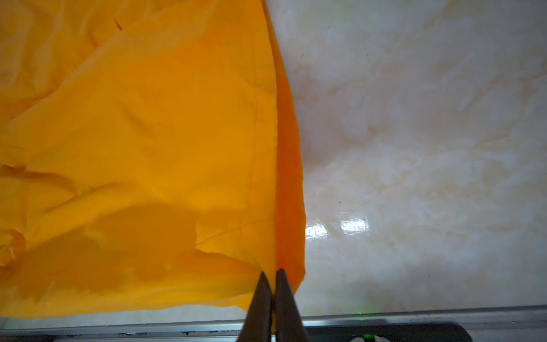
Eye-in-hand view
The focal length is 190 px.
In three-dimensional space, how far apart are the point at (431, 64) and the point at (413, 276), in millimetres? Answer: 205
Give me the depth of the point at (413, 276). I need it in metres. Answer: 0.208
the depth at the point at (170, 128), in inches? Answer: 9.3
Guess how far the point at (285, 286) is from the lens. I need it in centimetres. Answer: 7.9
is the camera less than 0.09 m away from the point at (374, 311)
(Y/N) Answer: N
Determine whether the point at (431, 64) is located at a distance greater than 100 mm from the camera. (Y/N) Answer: Y
